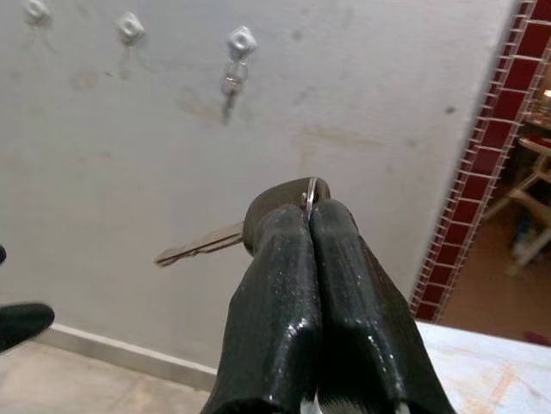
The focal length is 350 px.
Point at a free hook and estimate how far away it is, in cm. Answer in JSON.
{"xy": [130, 26], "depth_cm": 70.8}
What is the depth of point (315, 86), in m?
0.664
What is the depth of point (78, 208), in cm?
88.5
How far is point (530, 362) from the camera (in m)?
0.323
